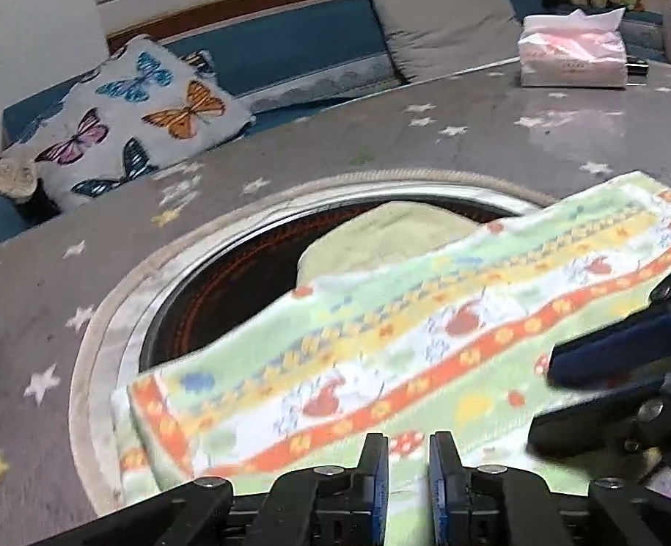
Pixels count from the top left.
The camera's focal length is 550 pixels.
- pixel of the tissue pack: (572, 52)
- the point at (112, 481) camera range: 205 mm
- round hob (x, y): (226, 283)
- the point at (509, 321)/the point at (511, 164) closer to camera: the point at (509, 321)
